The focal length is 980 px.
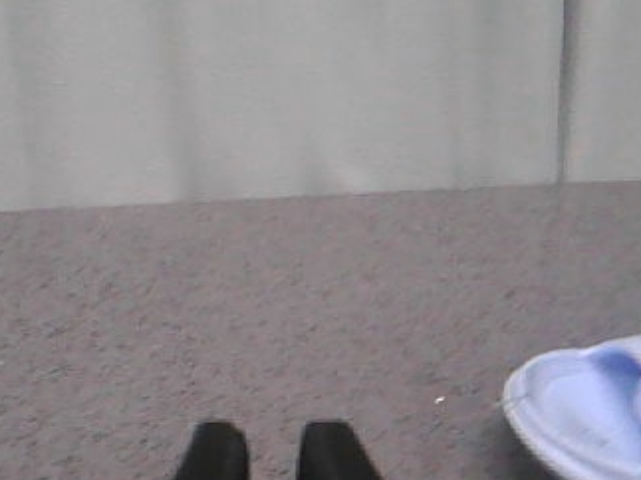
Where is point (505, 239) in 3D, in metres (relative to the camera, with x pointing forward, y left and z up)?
(0.592, -0.110, 0.001)

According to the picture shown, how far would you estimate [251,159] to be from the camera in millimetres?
641

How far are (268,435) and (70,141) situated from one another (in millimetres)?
281

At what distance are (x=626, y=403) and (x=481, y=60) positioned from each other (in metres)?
0.337

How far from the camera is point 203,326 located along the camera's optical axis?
489 millimetres

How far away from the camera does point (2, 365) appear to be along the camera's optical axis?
17.73 inches

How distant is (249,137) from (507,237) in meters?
0.176

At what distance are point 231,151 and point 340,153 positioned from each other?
73 millimetres

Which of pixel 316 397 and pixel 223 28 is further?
pixel 223 28

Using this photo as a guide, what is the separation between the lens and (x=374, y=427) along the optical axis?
0.413 metres

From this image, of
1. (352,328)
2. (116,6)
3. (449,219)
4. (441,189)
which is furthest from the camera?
(441,189)

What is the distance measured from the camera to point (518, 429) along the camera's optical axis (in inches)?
13.73

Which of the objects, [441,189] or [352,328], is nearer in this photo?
[352,328]

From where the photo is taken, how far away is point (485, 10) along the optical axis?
62.9cm

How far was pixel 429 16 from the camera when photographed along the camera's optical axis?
2.041ft

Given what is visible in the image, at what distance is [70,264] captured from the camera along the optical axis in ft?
1.798

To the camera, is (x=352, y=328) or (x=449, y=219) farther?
(x=449, y=219)

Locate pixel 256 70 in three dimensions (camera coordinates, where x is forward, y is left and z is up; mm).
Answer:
(618, 40, 108)

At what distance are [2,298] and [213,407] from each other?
0.505 feet

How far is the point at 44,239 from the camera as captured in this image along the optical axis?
58.1cm

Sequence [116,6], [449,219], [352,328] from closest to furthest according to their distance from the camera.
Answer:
[352,328], [116,6], [449,219]

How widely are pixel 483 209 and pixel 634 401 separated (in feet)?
0.956

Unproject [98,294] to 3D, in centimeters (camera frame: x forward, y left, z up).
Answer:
(51.7, 11.8, -2.9)
